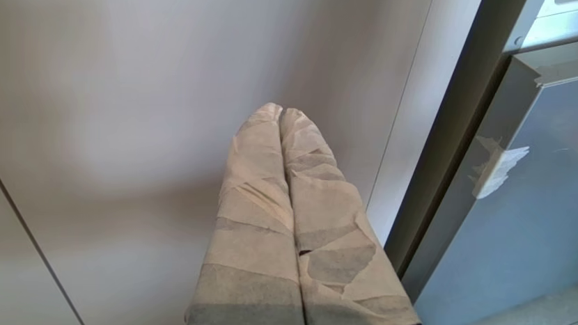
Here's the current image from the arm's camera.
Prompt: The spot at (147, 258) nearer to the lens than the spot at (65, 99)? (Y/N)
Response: N

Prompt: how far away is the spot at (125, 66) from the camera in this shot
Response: ~15 inches

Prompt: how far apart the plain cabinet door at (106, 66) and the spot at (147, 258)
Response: ~12 inches

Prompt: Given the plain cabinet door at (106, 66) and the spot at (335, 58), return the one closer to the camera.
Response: the plain cabinet door at (106, 66)

